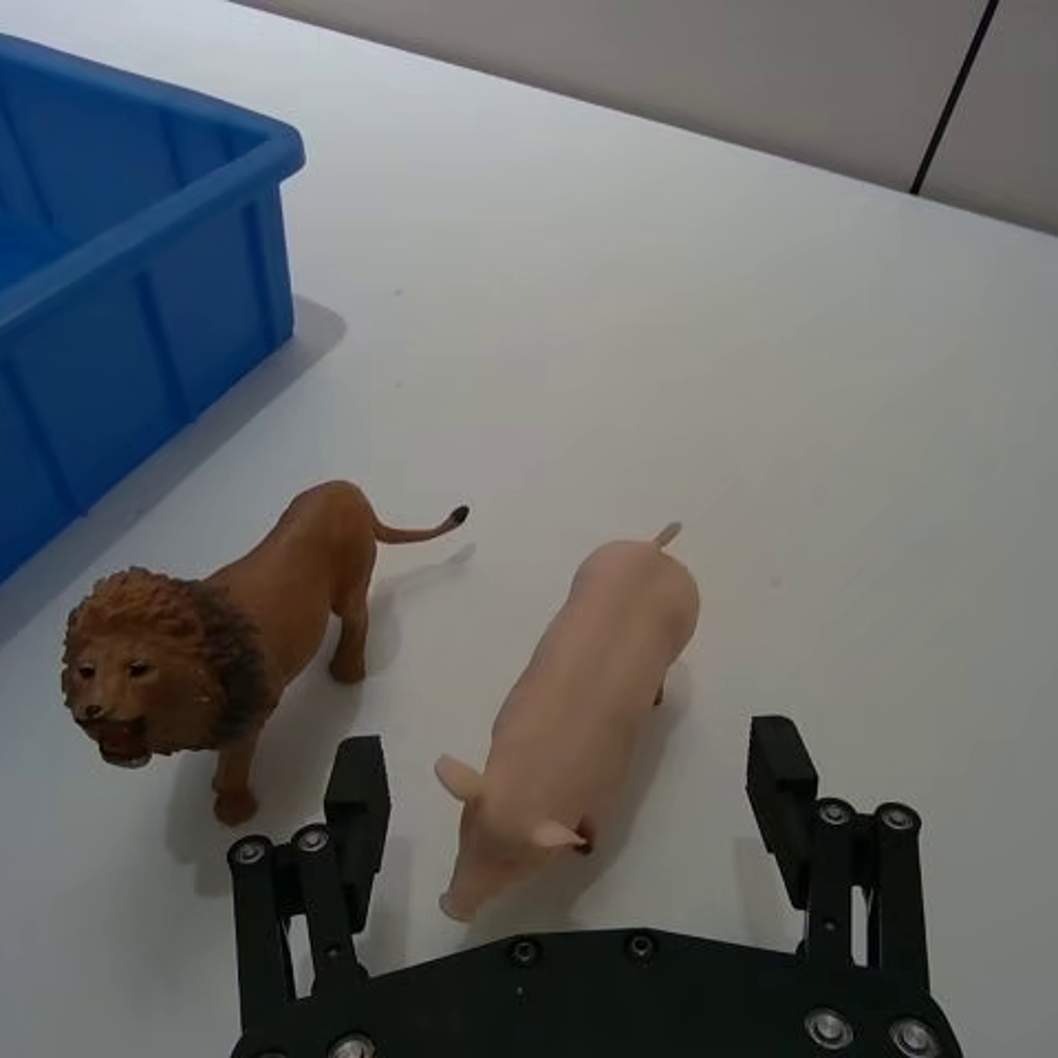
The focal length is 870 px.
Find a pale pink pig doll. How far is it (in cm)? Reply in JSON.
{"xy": [574, 715], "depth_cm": 17.3}
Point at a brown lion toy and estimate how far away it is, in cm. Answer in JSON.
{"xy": [173, 662], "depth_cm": 14.6}
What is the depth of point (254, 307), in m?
0.28
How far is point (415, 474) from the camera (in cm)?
27.4
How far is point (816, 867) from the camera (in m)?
0.14
